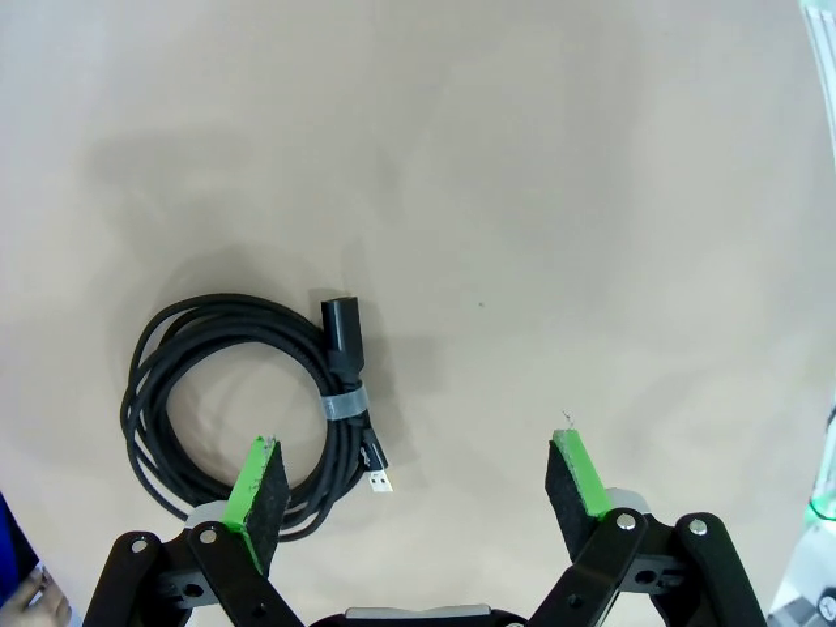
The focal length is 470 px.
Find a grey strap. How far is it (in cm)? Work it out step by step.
Location: (344, 405)
Endpoints: (324, 410), (367, 398)
Apparent size = √((367 − 324)² + (410 − 398)²) = 45 px
Real size ≈ 1.9 cm
Depth = focal length × real size / apparent size = 470 × 1.9 / 45 = 19.8 cm
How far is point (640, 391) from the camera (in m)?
0.226
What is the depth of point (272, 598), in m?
0.076
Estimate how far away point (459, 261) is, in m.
0.206
